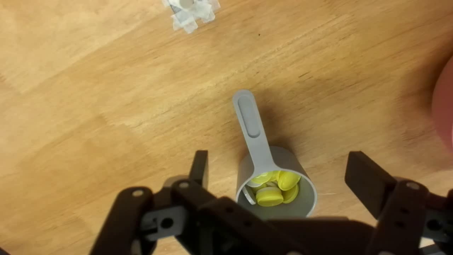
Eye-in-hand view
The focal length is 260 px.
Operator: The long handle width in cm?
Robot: 1.9 cm.
